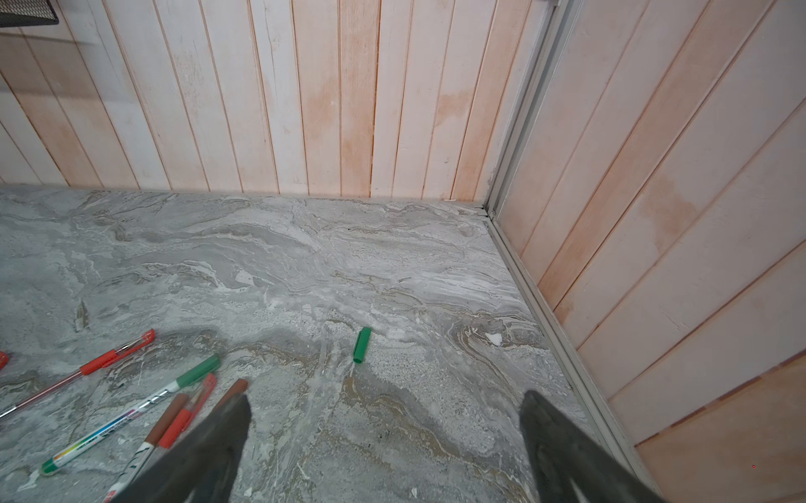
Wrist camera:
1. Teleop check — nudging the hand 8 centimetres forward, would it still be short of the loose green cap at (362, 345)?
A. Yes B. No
A.
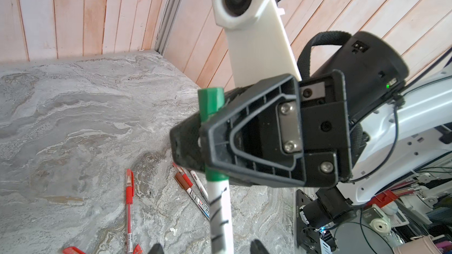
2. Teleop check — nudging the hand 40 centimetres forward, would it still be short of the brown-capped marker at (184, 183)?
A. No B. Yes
A.
